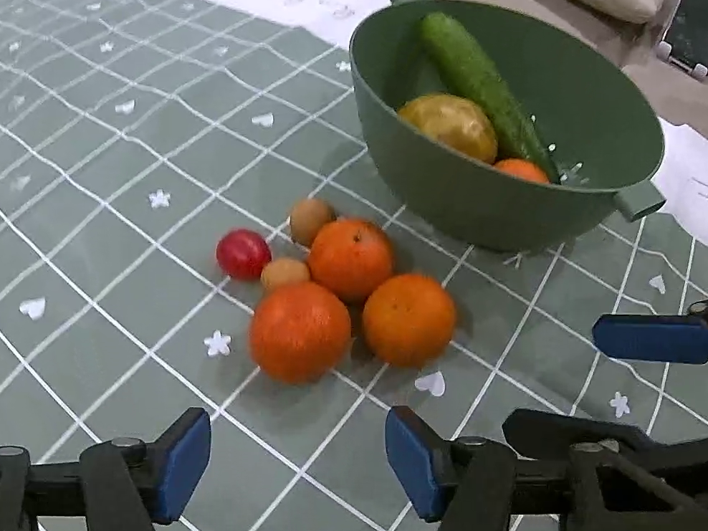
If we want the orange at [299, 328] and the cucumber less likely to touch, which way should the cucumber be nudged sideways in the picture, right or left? right
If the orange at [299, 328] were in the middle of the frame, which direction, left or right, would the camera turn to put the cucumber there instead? right
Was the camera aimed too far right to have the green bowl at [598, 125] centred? no
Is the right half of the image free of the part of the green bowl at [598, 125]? no
